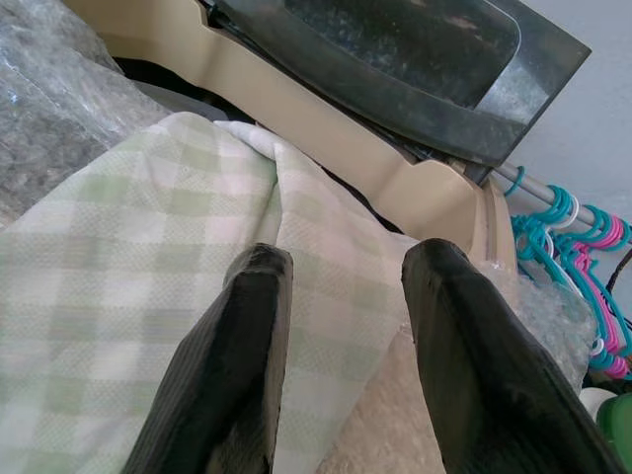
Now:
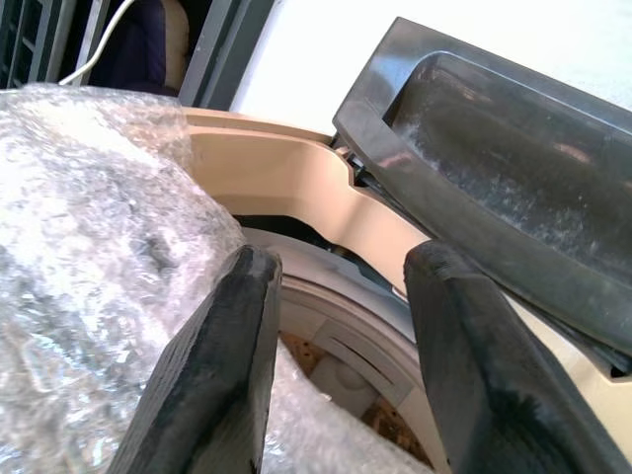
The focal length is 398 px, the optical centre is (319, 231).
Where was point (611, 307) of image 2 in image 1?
[413, 109]
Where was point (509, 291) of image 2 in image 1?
[346, 110]
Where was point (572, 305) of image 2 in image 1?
[388, 112]
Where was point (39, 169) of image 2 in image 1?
out of view
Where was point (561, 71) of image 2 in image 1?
out of view
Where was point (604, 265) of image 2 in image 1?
[410, 78]
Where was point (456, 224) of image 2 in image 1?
[302, 56]
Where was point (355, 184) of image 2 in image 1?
[210, 24]
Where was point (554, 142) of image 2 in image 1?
out of view
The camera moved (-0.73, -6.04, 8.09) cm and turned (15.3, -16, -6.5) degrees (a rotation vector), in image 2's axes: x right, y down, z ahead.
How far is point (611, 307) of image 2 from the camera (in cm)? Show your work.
Match in image 1: (413, 109)
Lens distortion: small
With the camera's turn undone = (413, 109) rotated by (-15.3, 16, 6.5) degrees = (544, 231)
Disparity in y = 231 - 307 = -76 px
Pixels from centre = 231 - 231 = 0 px
Depth = (focal length · move down - pixels from centre · move ahead) / disparity = (398 · (-6.04) - 0 · 8.09) / (-76) = (-2403.92 - 0) / (-76) = -2403.92 / (-76) = 31.6 cm
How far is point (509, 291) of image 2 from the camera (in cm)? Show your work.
Match in image 1: (346, 110)
Lens distortion: small
With the camera's turn undone = (346, 110) rotated by (-15.3, 16, 6.5) degrees = (468, 227)
Disparity in y = 227 - 291 = -64 px
Pixels from centre = 227 - 231 = -4 px
Depth = (focal length · move down - pixels from centre · move ahead) / disparity = (398 · (-6.04) - (-4) · 8.09) / (-64) = (-2403.92 - (-32.36)) / (-64) = -2371.56 / (-64) = 37.1 cm
